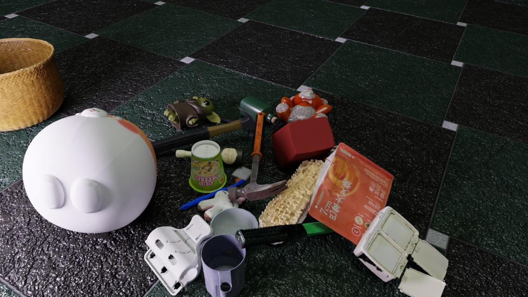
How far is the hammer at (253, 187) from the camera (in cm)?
98.6
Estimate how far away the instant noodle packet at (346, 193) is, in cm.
87.0
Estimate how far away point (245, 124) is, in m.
1.170
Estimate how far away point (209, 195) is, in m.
0.940
